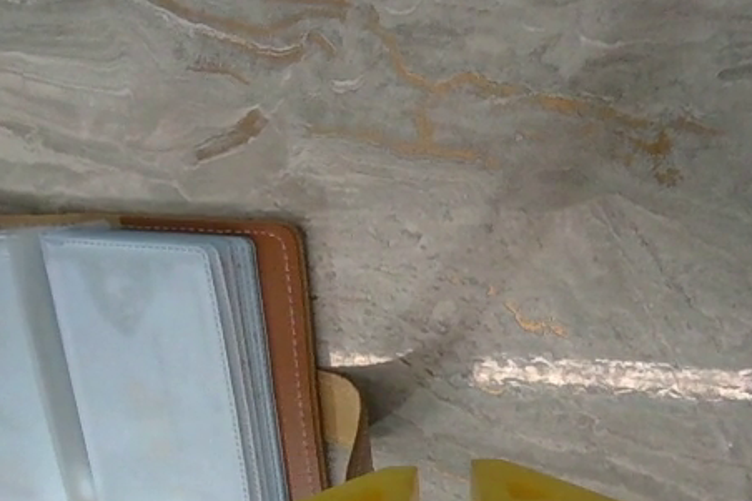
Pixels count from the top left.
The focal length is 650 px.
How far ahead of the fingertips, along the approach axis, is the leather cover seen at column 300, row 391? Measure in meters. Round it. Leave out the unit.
0.07
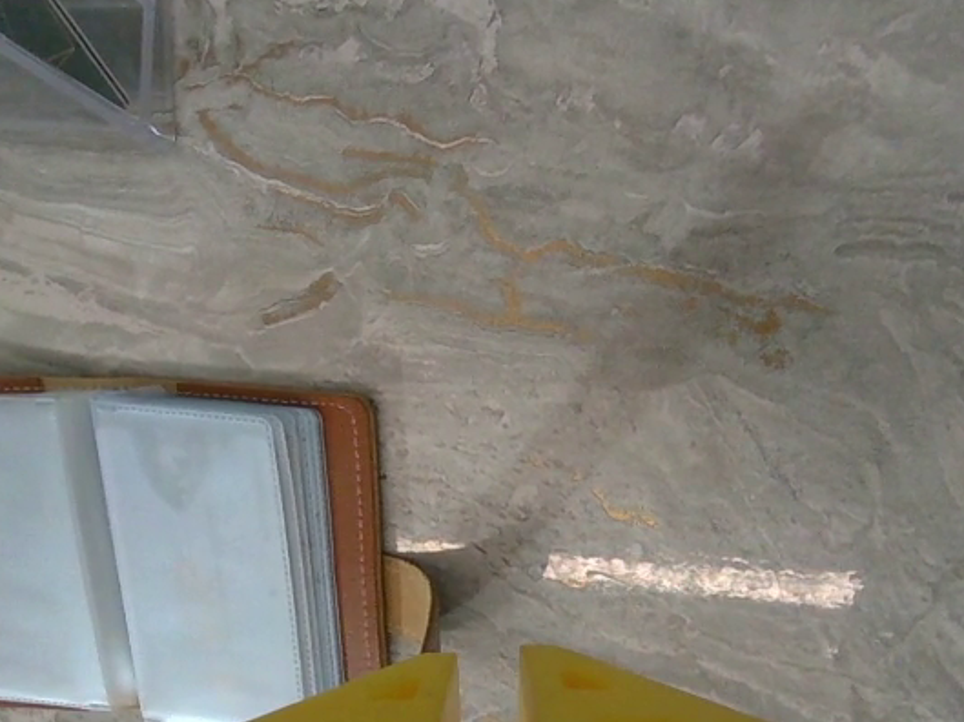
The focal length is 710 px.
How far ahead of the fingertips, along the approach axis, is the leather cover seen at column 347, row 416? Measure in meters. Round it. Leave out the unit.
0.08
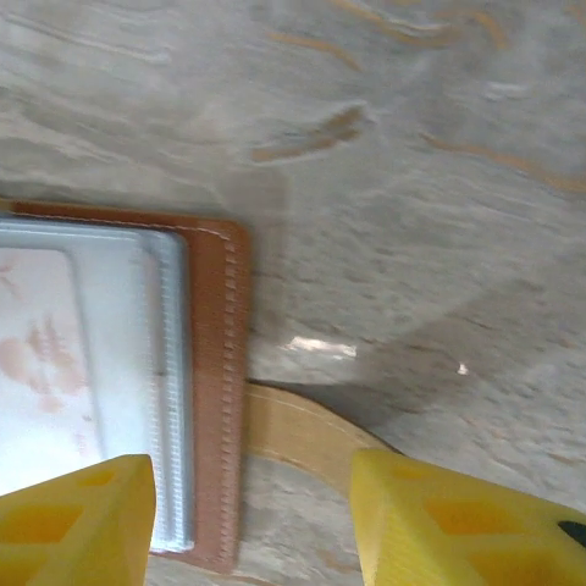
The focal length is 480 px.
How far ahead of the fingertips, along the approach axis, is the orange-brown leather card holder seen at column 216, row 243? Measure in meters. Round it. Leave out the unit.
0.03
